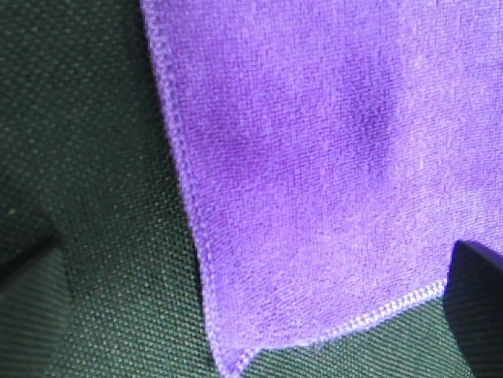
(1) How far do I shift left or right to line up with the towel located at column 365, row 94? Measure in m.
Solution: 0.032 meters right
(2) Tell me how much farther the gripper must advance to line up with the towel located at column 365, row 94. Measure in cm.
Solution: ~3.4 centimeters
